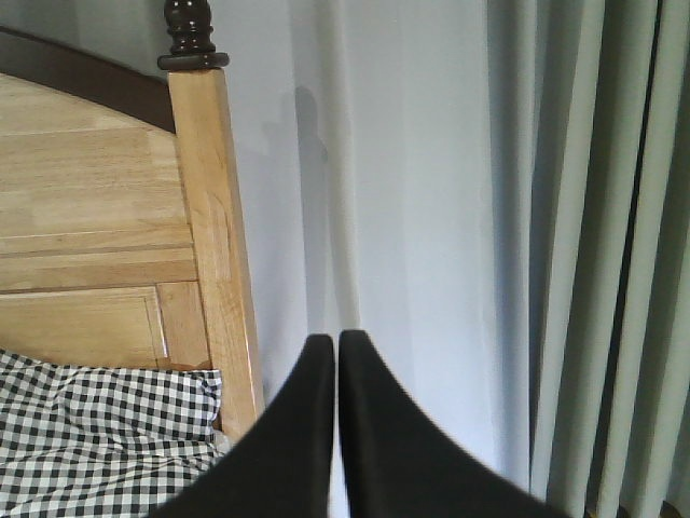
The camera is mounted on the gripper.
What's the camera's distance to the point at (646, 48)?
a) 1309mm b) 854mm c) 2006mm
b)
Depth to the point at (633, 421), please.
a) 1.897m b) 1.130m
b)
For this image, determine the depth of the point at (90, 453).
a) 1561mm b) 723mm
b)
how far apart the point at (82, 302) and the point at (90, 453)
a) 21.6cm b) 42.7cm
a)
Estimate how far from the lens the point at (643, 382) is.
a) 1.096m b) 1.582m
a)
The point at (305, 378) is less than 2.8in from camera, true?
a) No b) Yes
a)
